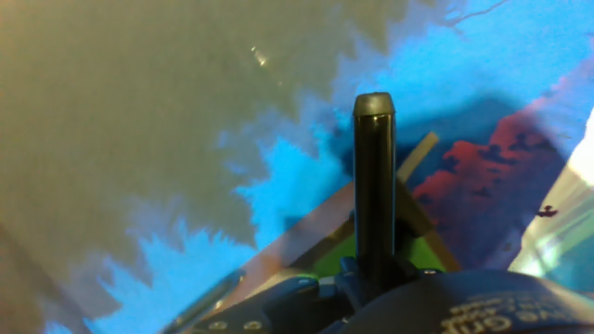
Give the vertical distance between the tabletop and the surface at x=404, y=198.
Roughly 74 millimetres.
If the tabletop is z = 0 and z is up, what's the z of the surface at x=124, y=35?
Roughly 0 millimetres.
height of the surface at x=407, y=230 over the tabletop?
Roughly 72 millimetres.
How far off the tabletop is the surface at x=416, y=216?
Roughly 74 millimetres.
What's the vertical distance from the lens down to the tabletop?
Roughly 324 millimetres.
